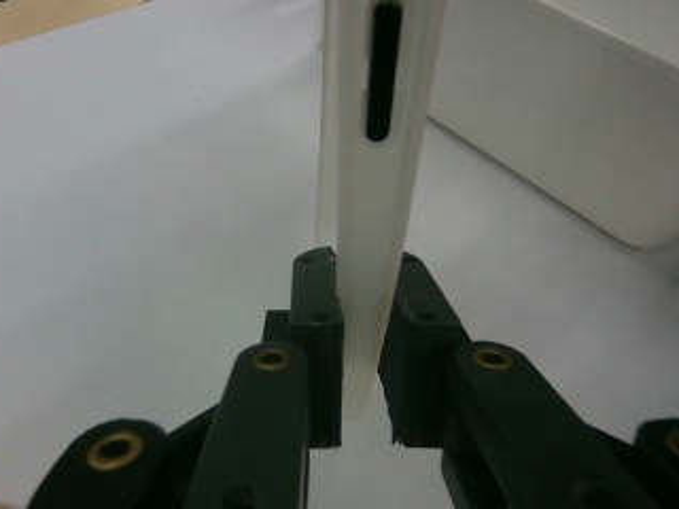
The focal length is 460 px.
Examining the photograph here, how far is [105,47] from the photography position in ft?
1.019

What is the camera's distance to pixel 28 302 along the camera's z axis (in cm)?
19.5

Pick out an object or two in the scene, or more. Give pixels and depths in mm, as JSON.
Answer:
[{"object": "case", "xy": [366, 264], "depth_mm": 78}, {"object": "tray", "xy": [612, 138], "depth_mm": 233}]

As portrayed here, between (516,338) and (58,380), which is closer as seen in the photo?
(58,380)

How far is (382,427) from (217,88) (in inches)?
9.26

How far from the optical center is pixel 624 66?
0.693 ft

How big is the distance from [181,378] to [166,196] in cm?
10.3

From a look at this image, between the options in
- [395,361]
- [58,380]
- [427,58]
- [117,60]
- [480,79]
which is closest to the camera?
[427,58]

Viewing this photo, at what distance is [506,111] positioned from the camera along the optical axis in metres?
0.262

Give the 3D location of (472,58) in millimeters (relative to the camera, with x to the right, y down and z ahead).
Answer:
(73, -108, 257)

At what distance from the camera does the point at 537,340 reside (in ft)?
0.737

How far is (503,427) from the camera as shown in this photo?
0.059 meters

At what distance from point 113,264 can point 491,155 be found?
0.737 feet

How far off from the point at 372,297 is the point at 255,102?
0.248 m

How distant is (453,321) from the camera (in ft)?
0.262

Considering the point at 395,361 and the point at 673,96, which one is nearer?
the point at 395,361

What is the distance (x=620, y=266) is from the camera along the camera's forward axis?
10.23 inches

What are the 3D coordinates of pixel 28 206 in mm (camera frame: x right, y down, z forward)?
(-158, -24, 224)
